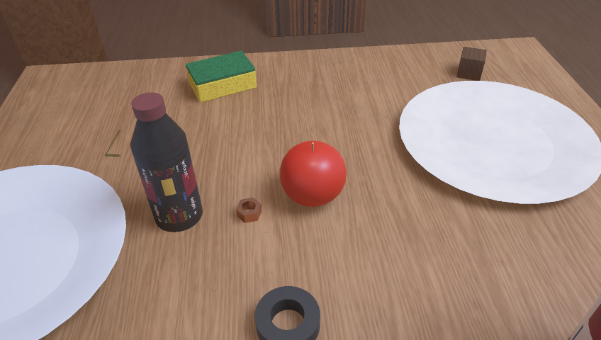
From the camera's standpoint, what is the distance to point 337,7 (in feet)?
8.720

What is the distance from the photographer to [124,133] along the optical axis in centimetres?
68.3

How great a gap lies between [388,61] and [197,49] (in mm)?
2029

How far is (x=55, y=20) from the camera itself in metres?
2.103

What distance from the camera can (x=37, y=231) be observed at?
1.794 ft

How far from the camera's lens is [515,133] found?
0.662 metres

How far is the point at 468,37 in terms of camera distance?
106.40 inches

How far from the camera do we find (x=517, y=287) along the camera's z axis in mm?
487

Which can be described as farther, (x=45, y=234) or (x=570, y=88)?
(x=570, y=88)

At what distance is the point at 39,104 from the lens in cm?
73.9

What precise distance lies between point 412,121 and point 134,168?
380 millimetres

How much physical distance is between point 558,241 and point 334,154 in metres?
0.263

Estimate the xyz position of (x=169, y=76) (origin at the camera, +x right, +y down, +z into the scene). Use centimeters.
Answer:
(-21.5, -15.3, 79.1)

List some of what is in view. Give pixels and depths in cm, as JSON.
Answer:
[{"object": "block", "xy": [471, 64], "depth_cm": 75.2}, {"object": "bottle", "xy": [164, 165], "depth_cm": 48.0}, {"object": "nut", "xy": [247, 205], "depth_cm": 56.8}]

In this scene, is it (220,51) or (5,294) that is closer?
(5,294)

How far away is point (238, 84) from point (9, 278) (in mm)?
401

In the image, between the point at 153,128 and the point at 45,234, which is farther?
the point at 45,234

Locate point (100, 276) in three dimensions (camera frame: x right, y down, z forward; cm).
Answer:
(-19.9, 10.6, 47.8)
